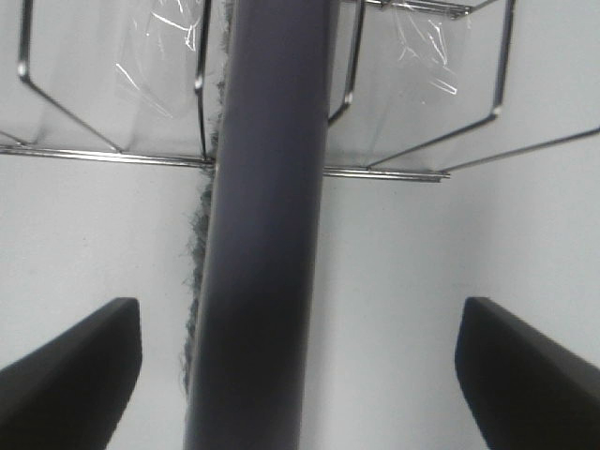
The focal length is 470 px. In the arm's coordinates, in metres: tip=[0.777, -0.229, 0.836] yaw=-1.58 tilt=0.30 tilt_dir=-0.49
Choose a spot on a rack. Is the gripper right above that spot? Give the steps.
Rack: pixel (115, 157)
Spot straight below the gripper: (301, 330)
Error right in the picture ≈ -0.066 m
Error up in the picture ≈ 0.043 m
Picture right, in the arm's axes = (cos(yaw), sin(yaw)) = (cos(-1.58), sin(-1.58)) = (-0.009, -1.000)
Picture up, in the arm's axes = (-sin(yaw), cos(yaw)) = (1.000, -0.009)
Move = error right × picture right + error up × picture up = -0.066 × (-0.009, -1.000) + 0.043 × (1.000, -0.009) = (0.044, 0.066) m
Goal = tip + move = (0.777, -0.229) + (0.044, 0.066) = (0.821, -0.163) m
Distance to move = √(0.044² + 0.066²) = 0.079 m
Lined up (within 0.02 m)? 0.079 ≥ 0.02, so no
